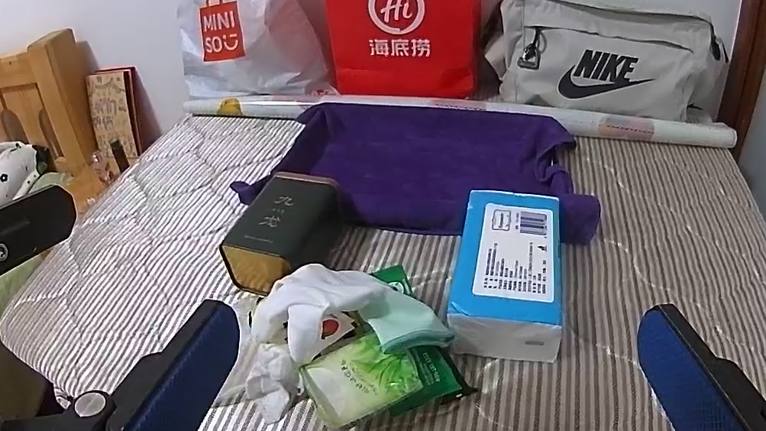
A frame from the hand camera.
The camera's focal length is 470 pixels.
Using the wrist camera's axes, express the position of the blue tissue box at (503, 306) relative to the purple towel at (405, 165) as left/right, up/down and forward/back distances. 0.091 metres to the right, then 0.110 metres down, then 0.253 metres back
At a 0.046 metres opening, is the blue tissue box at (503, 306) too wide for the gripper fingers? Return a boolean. true
